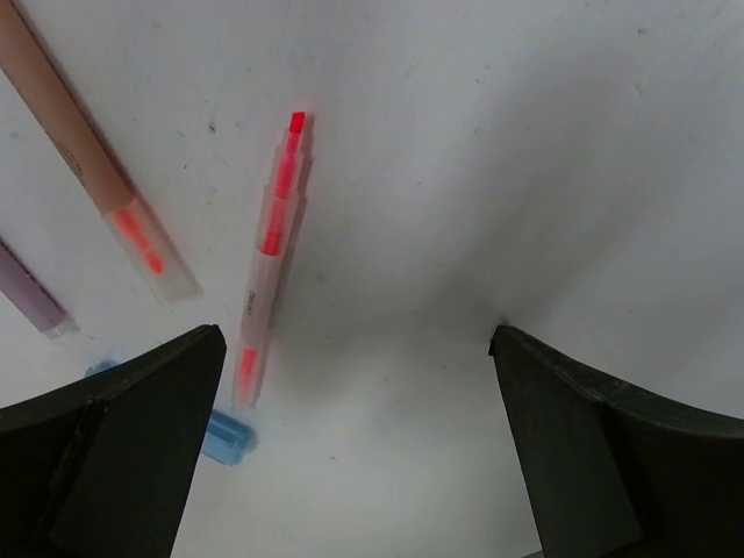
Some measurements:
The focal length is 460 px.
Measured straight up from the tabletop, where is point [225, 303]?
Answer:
0 mm
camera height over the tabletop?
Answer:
113 mm
